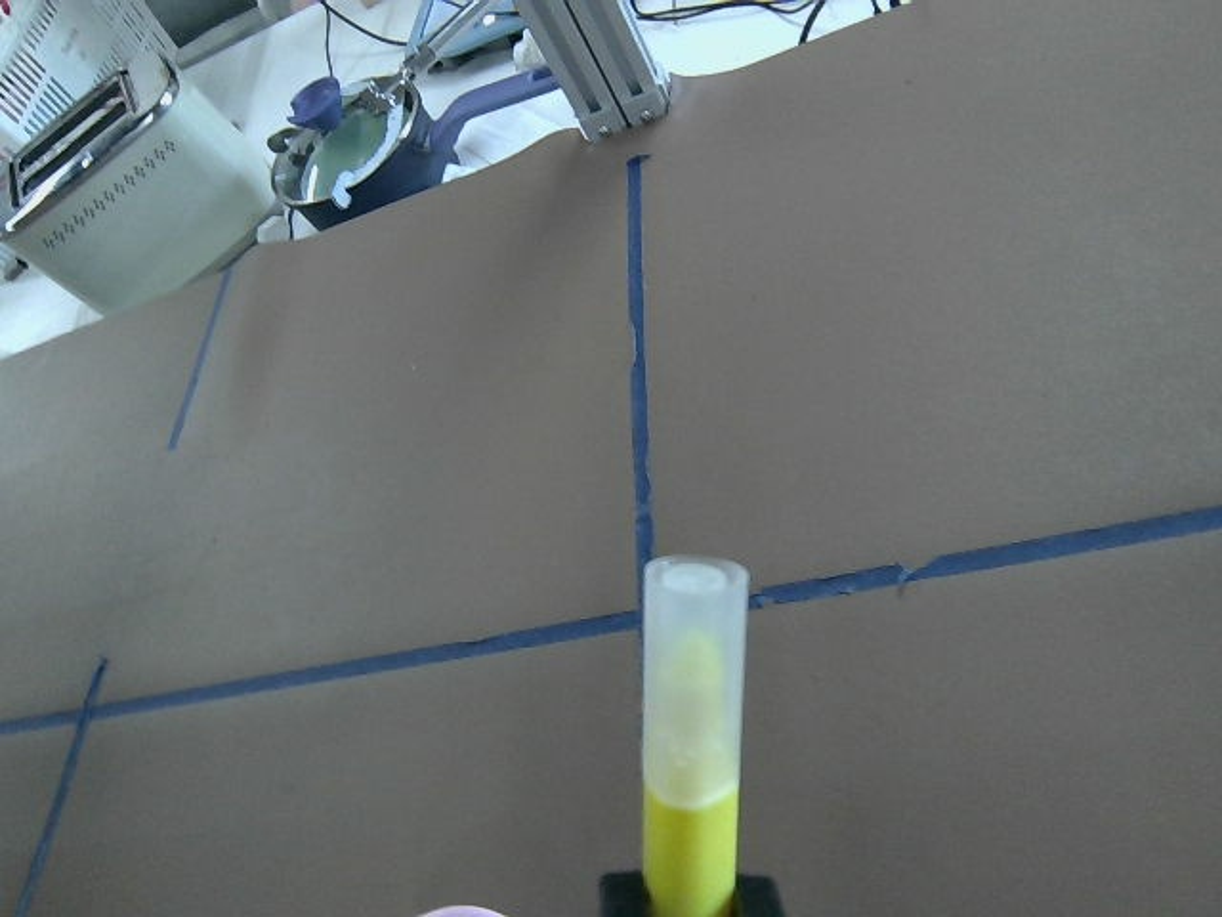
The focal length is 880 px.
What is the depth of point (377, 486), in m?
0.573
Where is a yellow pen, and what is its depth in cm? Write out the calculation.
Location: (694, 593)
Edge pixels: (644, 736), (739, 737)
Span in pixels = √((739 − 644)² + (737 − 736)²) = 95 px
Physical span ≈ 1.4 cm
Distance from the camera = focal length × physical span ÷ span in pixels = 880 × 1.4 ÷ 95 = 13.0 cm
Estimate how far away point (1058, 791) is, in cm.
32.9
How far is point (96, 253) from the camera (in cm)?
90.8
